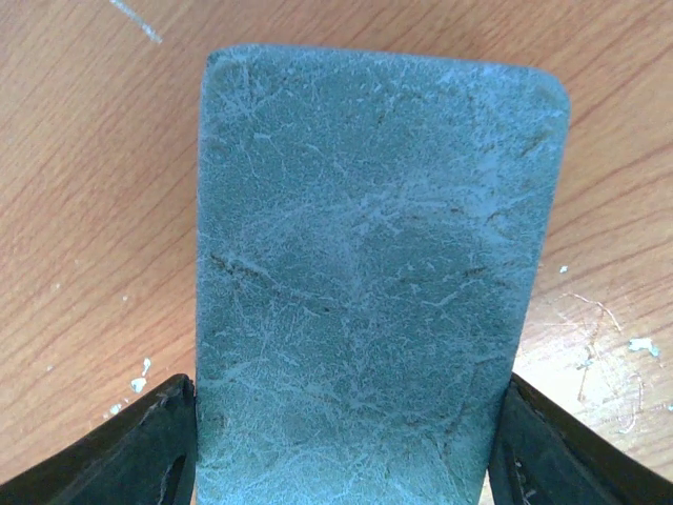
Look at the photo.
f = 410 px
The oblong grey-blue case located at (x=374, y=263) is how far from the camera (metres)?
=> 0.078 m
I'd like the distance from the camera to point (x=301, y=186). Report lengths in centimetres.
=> 7.6 cm
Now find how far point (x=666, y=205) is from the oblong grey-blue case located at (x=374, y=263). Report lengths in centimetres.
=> 7.8 cm
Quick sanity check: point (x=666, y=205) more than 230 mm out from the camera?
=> no
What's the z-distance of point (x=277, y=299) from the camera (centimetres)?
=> 8.2 cm
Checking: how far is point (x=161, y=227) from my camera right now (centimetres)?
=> 12.9 cm
